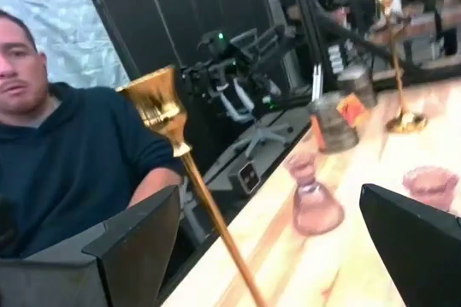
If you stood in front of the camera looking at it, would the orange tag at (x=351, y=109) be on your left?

yes

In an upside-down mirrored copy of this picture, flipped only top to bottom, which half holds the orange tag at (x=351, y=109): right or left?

right

